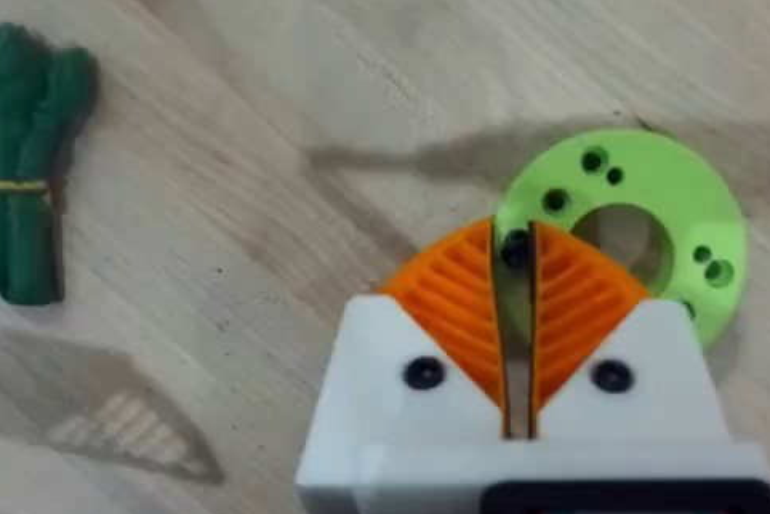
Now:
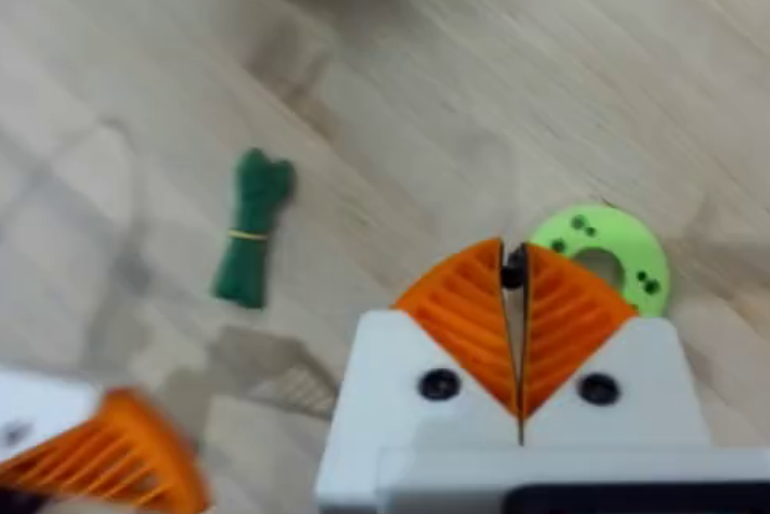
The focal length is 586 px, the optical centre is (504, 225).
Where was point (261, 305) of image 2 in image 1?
[57, 296]
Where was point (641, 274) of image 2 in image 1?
[700, 251]
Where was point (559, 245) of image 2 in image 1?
[558, 197]
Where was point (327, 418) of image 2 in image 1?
[178, 476]
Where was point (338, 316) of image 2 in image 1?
[187, 314]
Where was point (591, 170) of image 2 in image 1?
[617, 66]
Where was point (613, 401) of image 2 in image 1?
on the gripper
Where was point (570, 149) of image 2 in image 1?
[581, 28]
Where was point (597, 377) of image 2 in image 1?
on the gripper
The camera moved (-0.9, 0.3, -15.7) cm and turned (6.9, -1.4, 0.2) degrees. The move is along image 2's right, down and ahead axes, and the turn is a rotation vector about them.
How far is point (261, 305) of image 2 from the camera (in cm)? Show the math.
Match in image 1: (57, 296)
Lens distortion: small
Without the rotation = (57, 296) rotated by (-6.9, 1.4, -0.2) degrees = (70, 369)
Parallax in x = 70 - 261 = -191 px
Pixels from centre = 70 - 504 = -434 px
Depth = (focal length × move right - pixels from centre × move ahead) / parallax = (586 × (-0.9) - (-434) × (-15.7)) / (-191) = (-527.4 - 6813.8) / (-191) = -7341.2 / (-191) = 38.4 cm
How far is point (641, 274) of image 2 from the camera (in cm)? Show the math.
Match in image 1: (700, 251)
Lens distortion: small
Without the rotation = (700, 251) rotated by (-6.9, 1.4, -0.2) degrees = (719, 322)
Parallax in x = 719 - 641 = 78 px
Pixels from centre = 719 - 504 = 215 px
Depth = (focal length × move right - pixels from centre × move ahead) / parallax = (586 × (-0.9) - 215 × (-15.7)) / 78 = (-527.4 - (-3375.5)) / 78 = 2848.1 / 78 = 36.5 cm
